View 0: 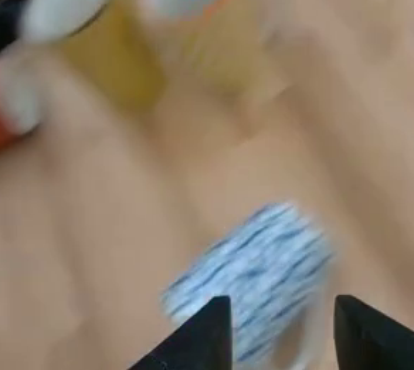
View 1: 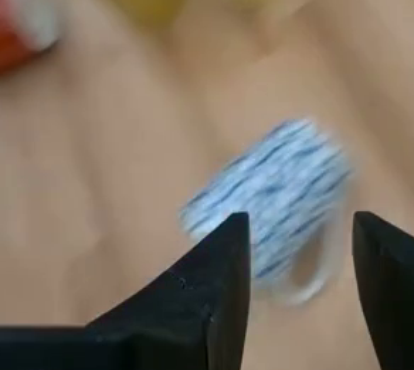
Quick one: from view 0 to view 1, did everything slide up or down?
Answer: up
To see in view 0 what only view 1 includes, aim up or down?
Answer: down
